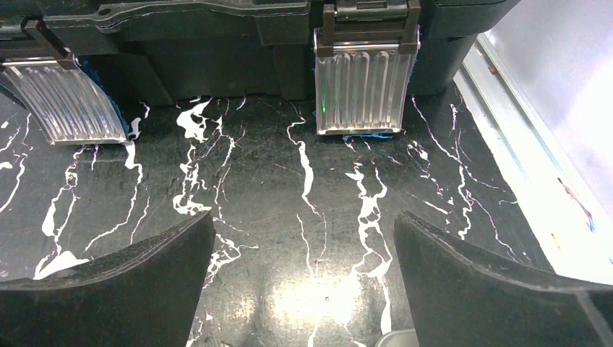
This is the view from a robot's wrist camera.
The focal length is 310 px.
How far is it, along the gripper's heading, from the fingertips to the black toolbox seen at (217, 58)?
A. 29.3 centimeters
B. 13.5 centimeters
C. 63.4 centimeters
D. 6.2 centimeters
B

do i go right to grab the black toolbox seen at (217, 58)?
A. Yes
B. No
B

